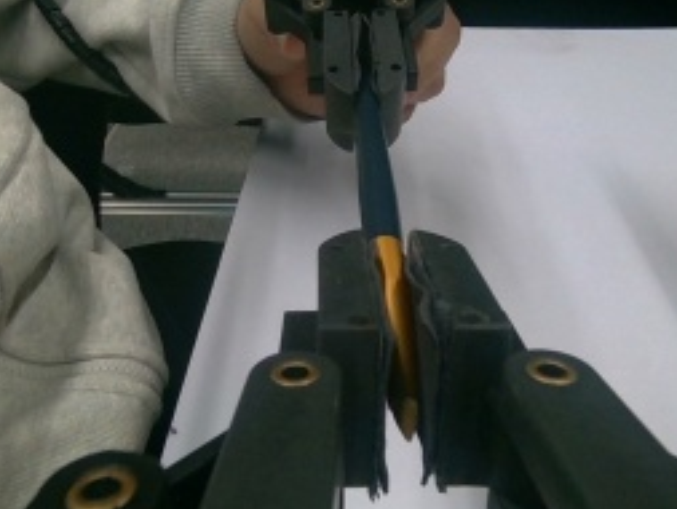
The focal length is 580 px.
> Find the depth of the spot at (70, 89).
17.8 inches.
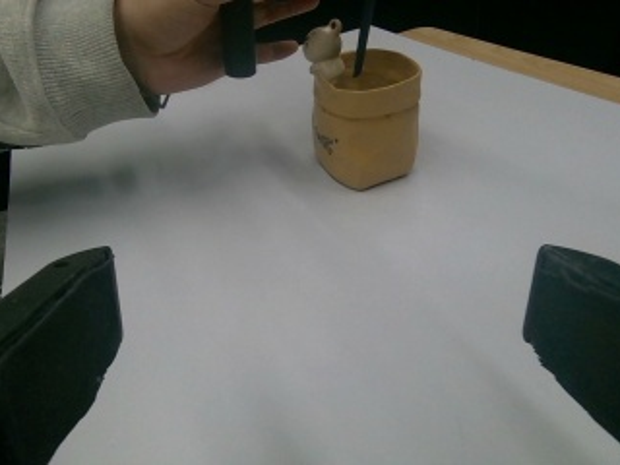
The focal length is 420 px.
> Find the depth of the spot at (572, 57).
50.6 inches.
